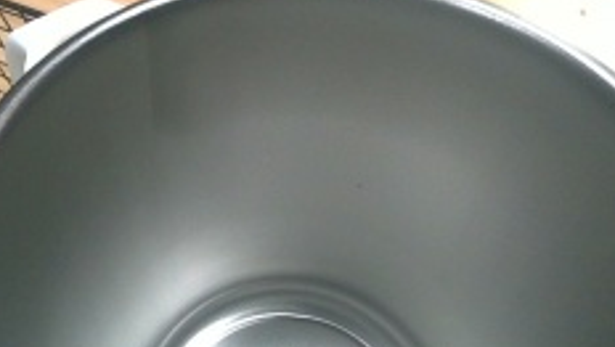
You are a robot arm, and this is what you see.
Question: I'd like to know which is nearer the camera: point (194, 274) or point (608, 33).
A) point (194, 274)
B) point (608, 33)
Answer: A) point (194, 274)

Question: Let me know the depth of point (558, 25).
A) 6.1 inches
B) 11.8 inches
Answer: B) 11.8 inches

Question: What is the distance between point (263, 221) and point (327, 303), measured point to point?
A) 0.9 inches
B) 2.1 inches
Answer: A) 0.9 inches

